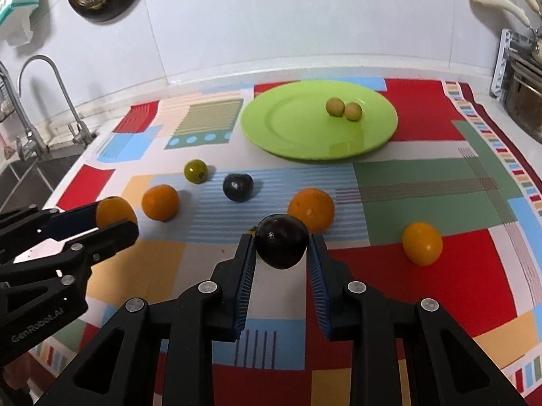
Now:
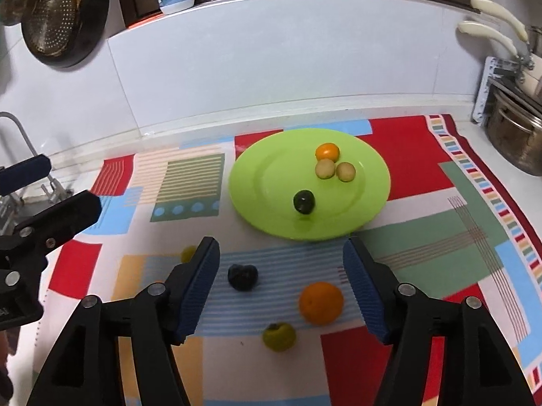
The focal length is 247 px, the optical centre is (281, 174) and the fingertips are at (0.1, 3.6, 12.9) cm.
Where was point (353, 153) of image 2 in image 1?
[364, 100]
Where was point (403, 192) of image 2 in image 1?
[411, 136]
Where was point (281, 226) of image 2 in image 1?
[284, 146]
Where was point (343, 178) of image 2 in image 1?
[350, 116]
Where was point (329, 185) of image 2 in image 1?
[336, 122]
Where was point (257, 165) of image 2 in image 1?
[271, 106]
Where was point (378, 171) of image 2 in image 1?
[386, 113]
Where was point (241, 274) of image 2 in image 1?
[235, 181]
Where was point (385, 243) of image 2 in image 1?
[388, 174]
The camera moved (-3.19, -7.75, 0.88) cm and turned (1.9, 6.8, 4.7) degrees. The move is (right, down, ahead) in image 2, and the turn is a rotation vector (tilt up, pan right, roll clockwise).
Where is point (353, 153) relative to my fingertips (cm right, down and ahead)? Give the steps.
Same point in image 1: (364, 100)
Lens distortion: too large to triangulate
Depth ≈ 35.8 cm
Right of the camera ≈ 10.8 cm
Down from the camera ≈ -3.1 cm
From the fingertips = (right, down, depth) − fingertips = (10.8, -3.1, 35.8) − (0.1, 3.6, 12.9) = (10.7, -6.7, 22.9) cm
Between the fingers? no
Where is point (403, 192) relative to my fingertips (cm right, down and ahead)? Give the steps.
Same point in image 1: (411, 136)
Lens distortion: too large to triangulate
Depth ≈ 30.8 cm
Right of the camera ≈ 16.7 cm
Down from the camera ≈ 2.4 cm
From the fingertips = (right, down, depth) − fingertips = (16.7, 2.4, 30.8) − (0.1, 3.6, 12.9) = (16.6, -1.2, 17.9) cm
Between the fingers? no
